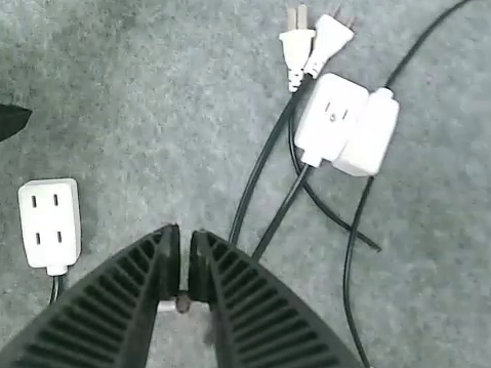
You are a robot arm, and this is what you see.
From end to end, how long is the white outlet socket, in cm? Roughly is fine.
=> About 6 centimeters, I think.
How far should the jaws open to grab the white outlet socket, in cm? Roughly is fine.
=> Something like 3 centimeters.
How much distance separates the camera from the white outlet socket, in cm? Roughly is fine.
=> Around 28 centimeters.
